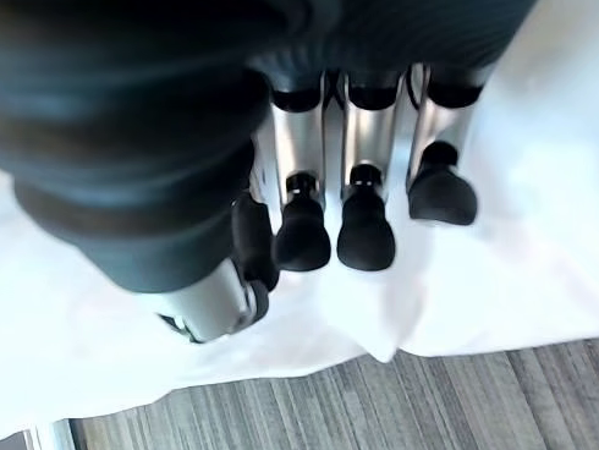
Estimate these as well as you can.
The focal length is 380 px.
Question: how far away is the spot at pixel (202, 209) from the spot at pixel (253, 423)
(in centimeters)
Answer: 88.0 centimeters

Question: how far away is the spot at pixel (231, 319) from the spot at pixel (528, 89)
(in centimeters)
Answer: 15.2 centimeters

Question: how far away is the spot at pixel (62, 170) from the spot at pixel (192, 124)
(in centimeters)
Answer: 2.1 centimeters

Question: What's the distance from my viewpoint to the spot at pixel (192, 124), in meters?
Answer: 0.063 meters

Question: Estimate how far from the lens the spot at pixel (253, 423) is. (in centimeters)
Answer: 83.4 centimeters

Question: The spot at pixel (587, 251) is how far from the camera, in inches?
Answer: 7.0 inches

